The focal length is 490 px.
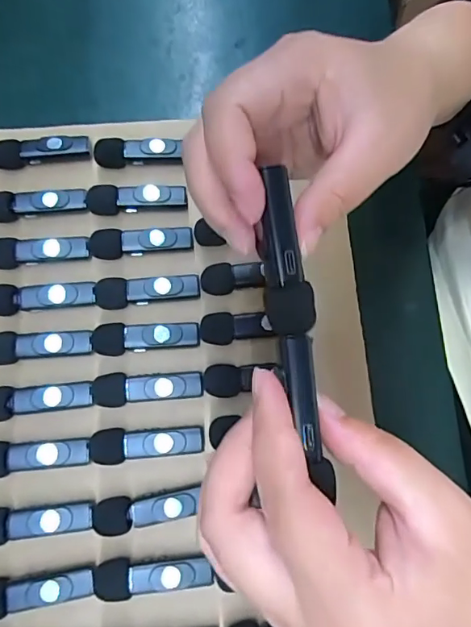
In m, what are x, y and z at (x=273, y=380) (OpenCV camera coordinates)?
(0.013, 0.023, 0.180)

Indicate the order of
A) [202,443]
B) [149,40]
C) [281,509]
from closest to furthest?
[281,509] < [202,443] < [149,40]

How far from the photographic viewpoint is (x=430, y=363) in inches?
12.70

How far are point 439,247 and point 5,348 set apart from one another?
0.992ft

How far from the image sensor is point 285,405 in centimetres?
17.5

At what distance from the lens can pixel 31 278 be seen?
1.010 ft

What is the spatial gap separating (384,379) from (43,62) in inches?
12.81

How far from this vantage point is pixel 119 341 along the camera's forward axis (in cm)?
30.1

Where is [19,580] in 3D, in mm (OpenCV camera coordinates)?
(-117, 142, 278)

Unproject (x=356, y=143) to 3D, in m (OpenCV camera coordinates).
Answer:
(0.047, -0.067, 0.188)

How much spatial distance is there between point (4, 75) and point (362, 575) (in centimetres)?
37.3

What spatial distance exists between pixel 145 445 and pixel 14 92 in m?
0.26

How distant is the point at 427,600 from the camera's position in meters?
0.15

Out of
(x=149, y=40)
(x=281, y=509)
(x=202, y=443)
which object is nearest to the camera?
(x=281, y=509)

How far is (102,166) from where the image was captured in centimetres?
32.5

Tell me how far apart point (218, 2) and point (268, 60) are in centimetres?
22.9

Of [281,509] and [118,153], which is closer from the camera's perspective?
[281,509]

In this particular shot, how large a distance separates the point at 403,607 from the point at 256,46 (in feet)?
1.16

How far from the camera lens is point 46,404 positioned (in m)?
0.29

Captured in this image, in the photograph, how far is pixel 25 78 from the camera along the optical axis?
1.121ft

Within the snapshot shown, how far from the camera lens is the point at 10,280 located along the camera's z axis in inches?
12.09
